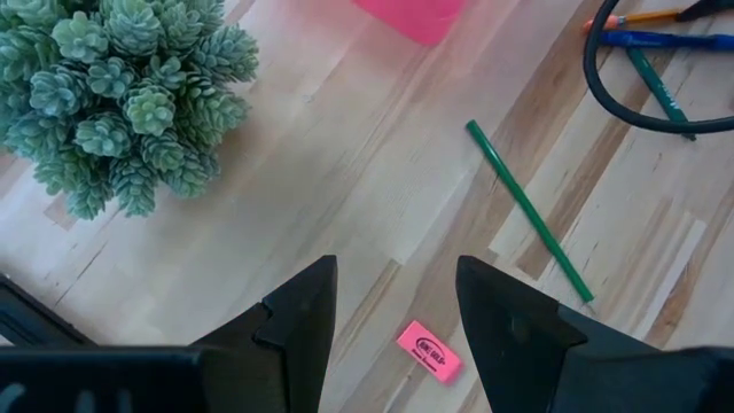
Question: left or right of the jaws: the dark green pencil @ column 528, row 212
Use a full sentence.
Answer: Relative to the end effector, the dark green pencil @ column 528, row 212 falls on the right.

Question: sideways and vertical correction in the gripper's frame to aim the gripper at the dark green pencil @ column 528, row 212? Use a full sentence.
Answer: To line the gripper up with the dark green pencil @ column 528, row 212 in its own frame, it should move 11.0 cm to the right and 4.3 cm down.

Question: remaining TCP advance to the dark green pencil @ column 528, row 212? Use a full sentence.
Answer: The approach-axis offset between the TCP and the dark green pencil @ column 528, row 212 is 16.9 cm.

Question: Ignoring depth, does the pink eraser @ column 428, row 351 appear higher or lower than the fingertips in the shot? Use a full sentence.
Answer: In the shot, the pink eraser @ column 428, row 351 appears lower than the fingertips.

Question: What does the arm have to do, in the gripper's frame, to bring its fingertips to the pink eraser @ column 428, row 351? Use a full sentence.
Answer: For the jaws to reach the pink eraser @ column 428, row 351, they need to travel 3.2 cm to the right, 13.1 cm down and 11.9 cm forward.

